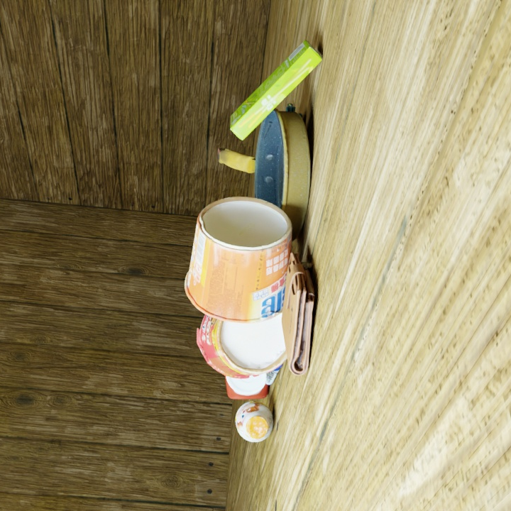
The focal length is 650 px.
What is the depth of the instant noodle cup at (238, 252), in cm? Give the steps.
Opposite edges: (238, 197), (238, 321)
Real size ≈ 16.3 cm
Apparent size = 321 - 197 = 124 px
Depth = focal length × real size / apparent size = 650 × 16.3 / 124 = 85.4 cm
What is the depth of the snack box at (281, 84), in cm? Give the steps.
Opposite edges: (314, 48), (232, 132)
Real size ≈ 16.7 cm
Apparent size = √((314 - 232)² + (132 - 48)²) = 117 px
Depth = focal length × real size / apparent size = 650 × 16.7 / 117 = 92.8 cm
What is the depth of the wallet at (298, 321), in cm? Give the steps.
Opposite edges: (299, 261), (292, 372)
Real size ≈ 13.4 cm
Apparent size = √((299 - 292)² + (372 - 261)²) = 111 px
Depth = focal length × real size / apparent size = 650 × 13.4 / 111 = 78.5 cm
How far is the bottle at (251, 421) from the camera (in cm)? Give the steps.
Opposite edges: (253, 401), (253, 442)
Real size ≈ 6.8 cm
Apparent size = 442 - 401 = 41 px
Depth = focal length × real size / apparent size = 650 × 6.8 / 41 = 107.8 cm
